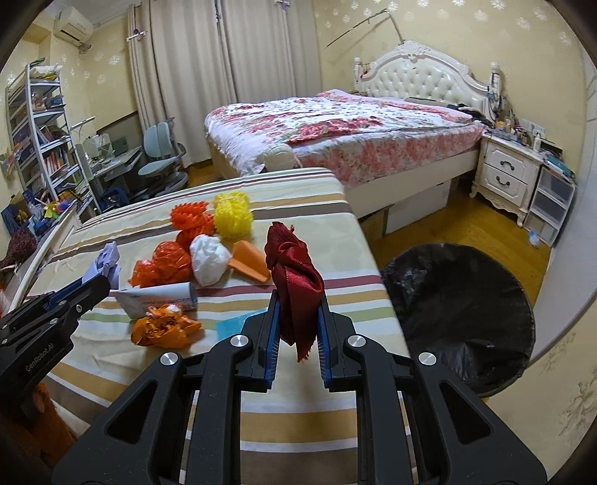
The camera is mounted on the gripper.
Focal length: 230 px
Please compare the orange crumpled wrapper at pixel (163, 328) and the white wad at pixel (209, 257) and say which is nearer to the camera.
The orange crumpled wrapper

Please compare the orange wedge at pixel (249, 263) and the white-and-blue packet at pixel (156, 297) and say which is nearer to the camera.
The white-and-blue packet

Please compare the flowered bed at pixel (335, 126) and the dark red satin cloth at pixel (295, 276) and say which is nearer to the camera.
The dark red satin cloth

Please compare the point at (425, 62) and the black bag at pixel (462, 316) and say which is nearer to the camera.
The black bag at pixel (462, 316)

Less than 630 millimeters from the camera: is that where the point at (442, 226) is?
No

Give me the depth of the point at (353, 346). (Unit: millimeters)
74 millimeters

